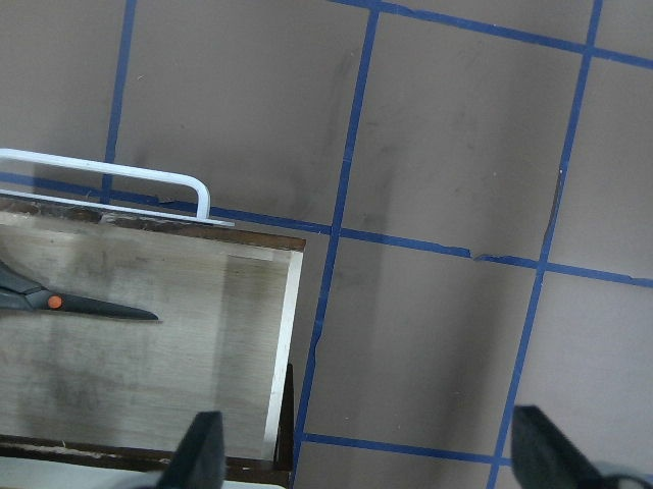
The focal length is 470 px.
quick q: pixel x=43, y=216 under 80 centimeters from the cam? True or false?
true
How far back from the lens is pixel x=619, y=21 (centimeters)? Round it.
52 centimeters
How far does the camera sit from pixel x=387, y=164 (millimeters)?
515 millimeters
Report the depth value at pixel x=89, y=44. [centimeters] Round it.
48 centimeters
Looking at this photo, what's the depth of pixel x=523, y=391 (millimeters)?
556 millimeters
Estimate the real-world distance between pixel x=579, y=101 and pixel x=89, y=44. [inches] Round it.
21 inches
